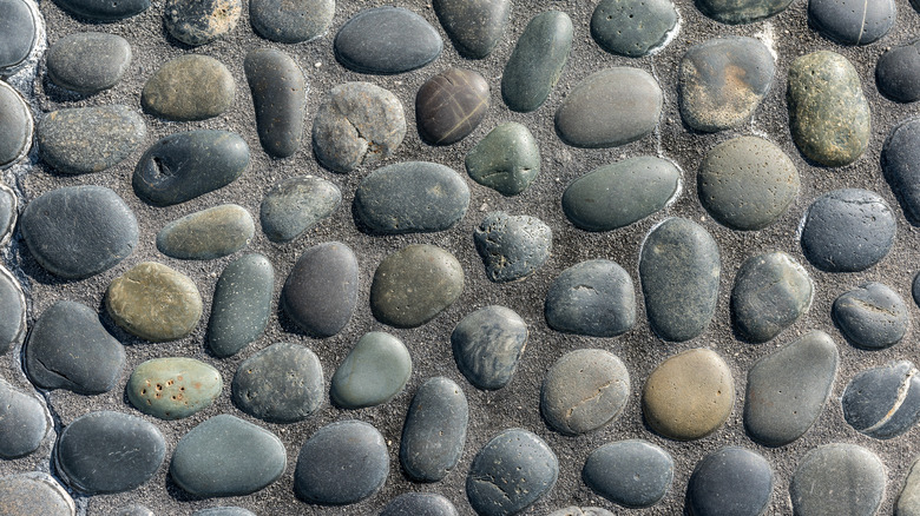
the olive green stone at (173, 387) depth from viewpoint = 52 cm.
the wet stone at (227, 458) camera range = 51 cm.
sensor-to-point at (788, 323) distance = 52 cm.
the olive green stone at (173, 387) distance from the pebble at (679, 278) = 27 cm.
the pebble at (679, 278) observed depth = 52 cm.
